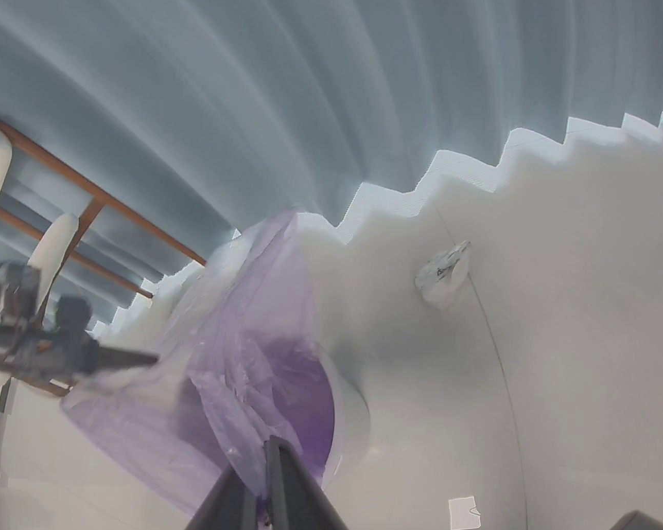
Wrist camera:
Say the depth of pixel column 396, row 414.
roughly 39.4 centimetres

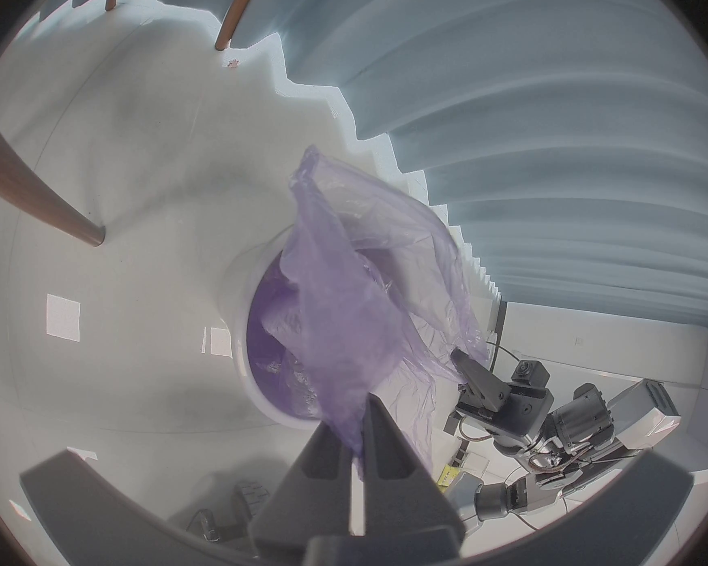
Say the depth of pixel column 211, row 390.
roughly 31.3 centimetres

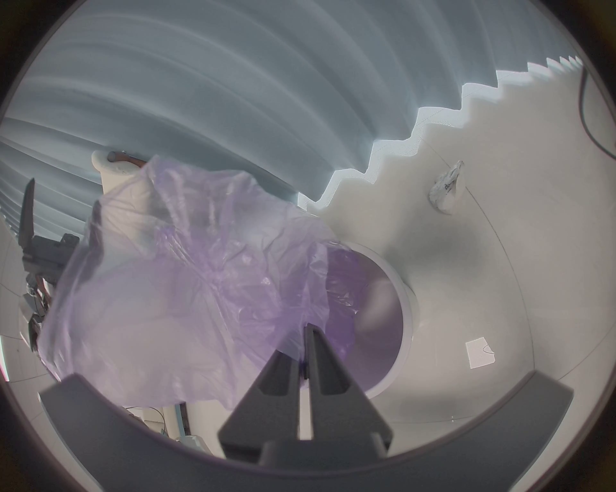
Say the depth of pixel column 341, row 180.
roughly 60.2 centimetres

